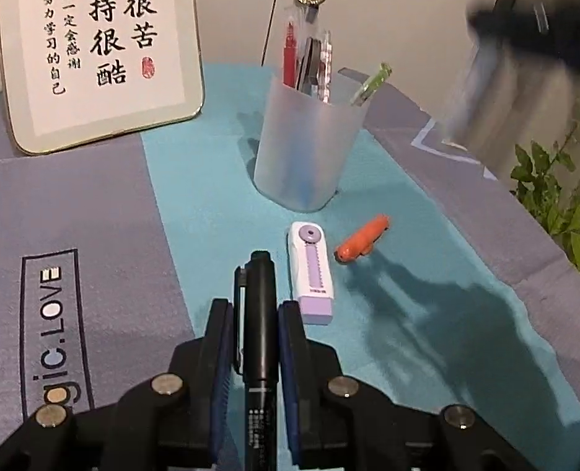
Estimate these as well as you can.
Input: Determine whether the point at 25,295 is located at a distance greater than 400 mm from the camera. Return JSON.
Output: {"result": false}
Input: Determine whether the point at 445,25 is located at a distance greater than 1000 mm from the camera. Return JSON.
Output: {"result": false}
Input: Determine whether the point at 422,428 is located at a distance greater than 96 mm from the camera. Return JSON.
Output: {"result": false}
